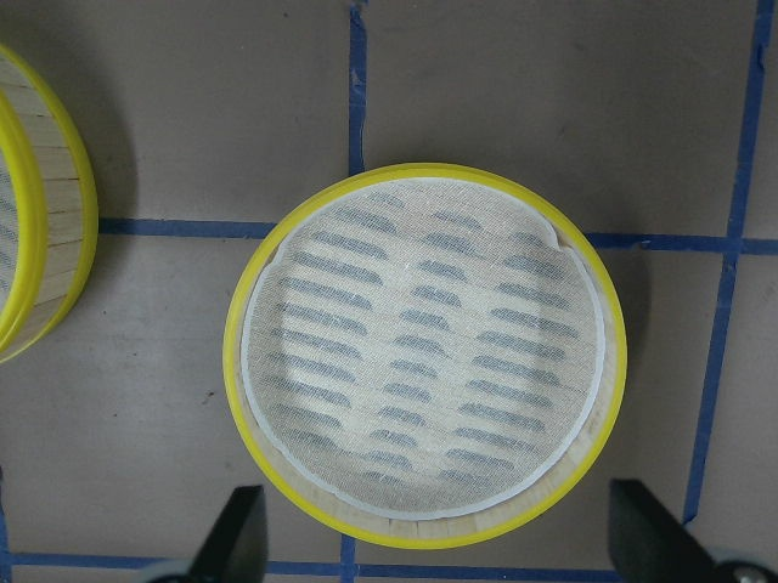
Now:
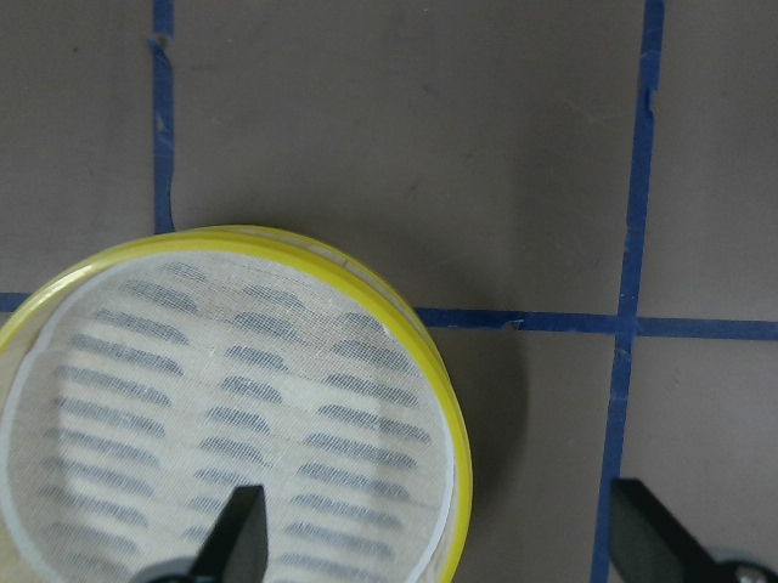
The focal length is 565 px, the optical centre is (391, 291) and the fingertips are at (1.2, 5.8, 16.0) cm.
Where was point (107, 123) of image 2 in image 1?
[311, 78]
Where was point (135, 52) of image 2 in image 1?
[335, 17]
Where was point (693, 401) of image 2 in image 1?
out of view
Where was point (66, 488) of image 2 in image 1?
[286, 376]
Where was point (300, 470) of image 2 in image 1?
[474, 361]
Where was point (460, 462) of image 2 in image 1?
[616, 345]
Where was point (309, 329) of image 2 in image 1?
[485, 246]
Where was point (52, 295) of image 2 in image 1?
[290, 223]
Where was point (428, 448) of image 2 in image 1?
[578, 342]
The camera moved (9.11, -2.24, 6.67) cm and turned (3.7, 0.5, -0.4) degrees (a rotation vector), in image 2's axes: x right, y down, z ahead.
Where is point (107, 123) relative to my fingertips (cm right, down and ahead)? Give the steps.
In image 1: (311, 78)
Lens distortion: small
Corrected for the turn = (311, 78) rotated by (-3.7, -0.5, 0.4) degrees = (309, 118)
Parallax in x = 309 − 107 = 202 px
Pixels from centre = 309 − 391 = -82 px
Depth = (focal length × move right − pixels from centre × move ahead) / parallax = (565 × 9.11 − (-82) × 6.67) / 202 = (5147.15 − (-546.94)) / 202 = 5694.09 / 202 = 28.2 cm
Right of the camera = (x − centre x) × depth / focal length = (107 − 391) × 28.2 / 565 = -14.2 cm
Down from the camera = (y − centre y) × depth / focal length = (123 − 291) × 28.2 / 565 = -8.4 cm
Offset = (right, down, depth) − fingertips = (-14.2, -8.4, 28.2) − (1.2, 5.8, 16.0) = (-15.4, -14.2, 12.2) cm
Between the fingers? no
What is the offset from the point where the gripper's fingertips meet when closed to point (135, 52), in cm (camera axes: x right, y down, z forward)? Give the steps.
In image 1: (335, 17)
Lens distortion: small
Corrected for the turn = (335, 17) rotated by (-3.7, -0.5, 0.4) degrees = (333, 60)
Parallax in x = 333 − 135 = 198 px
Pixels from centre = 333 − 391 = -58 px
Depth = (focal length × move right − pixels from centre × move ahead) / parallax = (565 × 9.11 − (-58) × 6.67) / 198 = (5147.15 − (-386.86)) / 198 = 5534.01 / 198 = 27.9 cm
Right of the camera = (x − centre x) × depth / focal length = (135 − 391) × 27.9 / 565 = -12.6 cm
Down from the camera = (y − centre y) × depth / focal length = (52 − 291) × 27.9 / 565 = -11.8 cm
Offset = (right, down, depth) − fingertips = (-12.6, -11.8, 27.9) − (1.2, 5.8, 16.0) = (-13.8, -17.6, 11.9) cm
Between the fingers? no
